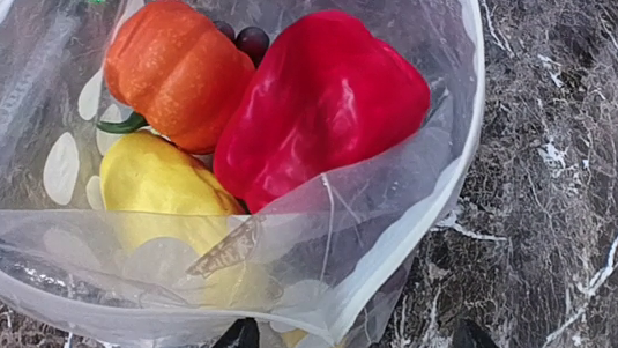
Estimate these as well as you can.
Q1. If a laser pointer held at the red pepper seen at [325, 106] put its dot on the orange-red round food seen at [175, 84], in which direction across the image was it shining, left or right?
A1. Left.

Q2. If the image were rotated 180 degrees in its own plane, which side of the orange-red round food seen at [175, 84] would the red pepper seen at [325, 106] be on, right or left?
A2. Left.

